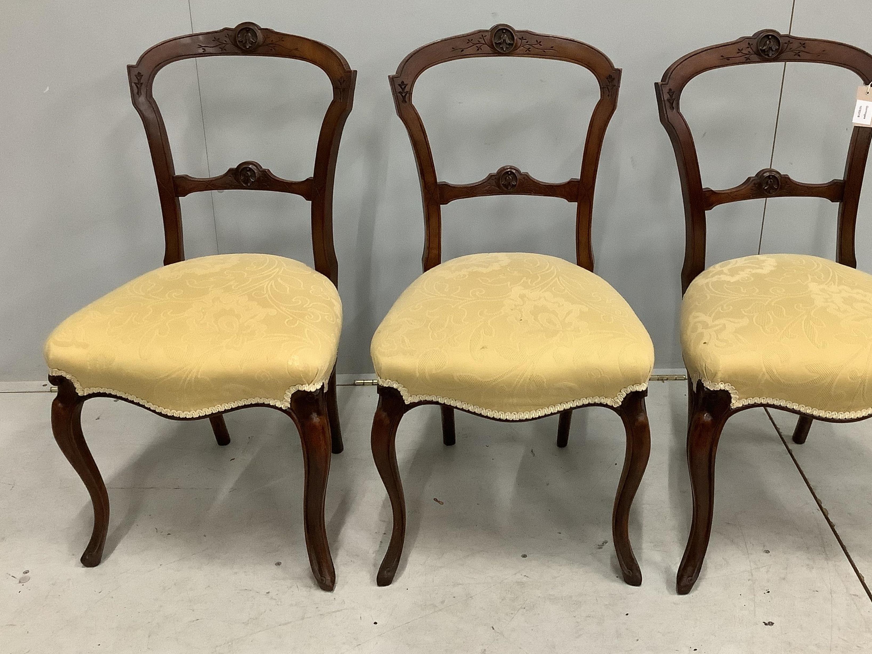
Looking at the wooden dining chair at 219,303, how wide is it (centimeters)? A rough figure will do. 44 centimeters wide.
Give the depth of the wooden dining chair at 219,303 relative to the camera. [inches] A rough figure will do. Looks like 57 inches.
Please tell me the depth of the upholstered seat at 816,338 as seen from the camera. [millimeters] The camera is 1375 millimeters from the upholstered seat at 816,338.
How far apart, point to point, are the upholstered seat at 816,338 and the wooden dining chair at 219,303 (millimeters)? Roughly 978 millimeters.
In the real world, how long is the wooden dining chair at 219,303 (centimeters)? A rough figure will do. I'd say 92 centimeters.
